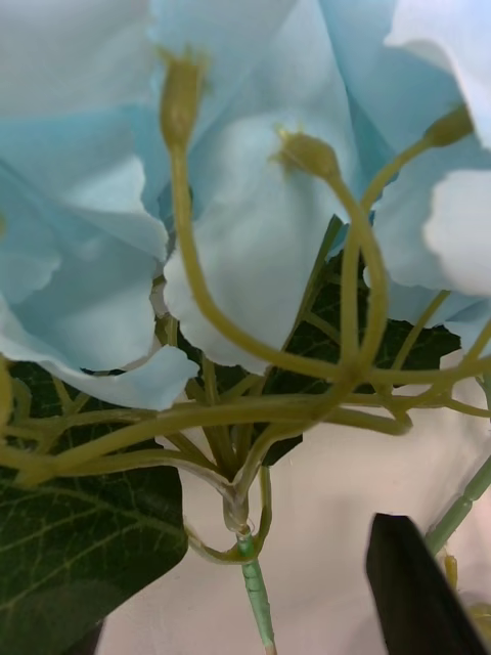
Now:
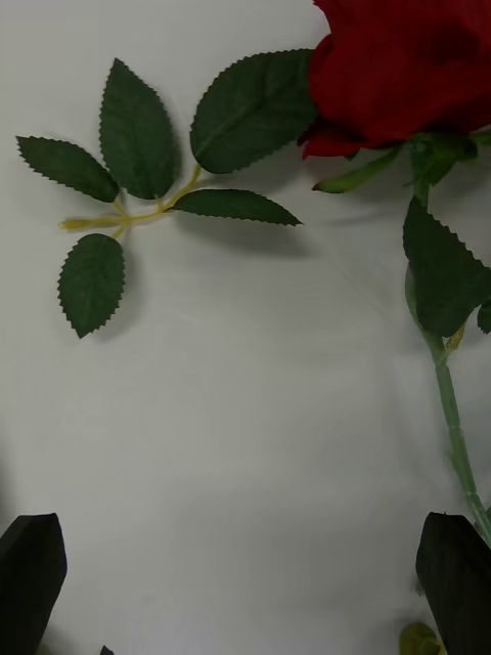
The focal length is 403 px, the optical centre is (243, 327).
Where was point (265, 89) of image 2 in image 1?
out of view
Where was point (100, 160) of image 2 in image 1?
out of view
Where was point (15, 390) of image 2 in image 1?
out of view
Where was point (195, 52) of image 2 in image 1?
out of view
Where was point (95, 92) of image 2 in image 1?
out of view
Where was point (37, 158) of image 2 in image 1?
out of view
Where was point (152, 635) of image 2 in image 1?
out of view
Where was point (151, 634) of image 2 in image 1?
out of view
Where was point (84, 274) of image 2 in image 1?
out of view
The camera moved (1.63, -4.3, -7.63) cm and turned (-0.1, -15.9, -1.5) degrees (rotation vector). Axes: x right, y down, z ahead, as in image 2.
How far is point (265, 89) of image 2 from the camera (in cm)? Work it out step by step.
Match in image 1: out of view, so can't triangulate
Depth by eye ≈ 16.4 cm
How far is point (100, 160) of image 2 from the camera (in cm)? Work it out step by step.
Match in image 1: out of view, so can't triangulate
Depth by eye ≈ 18.0 cm
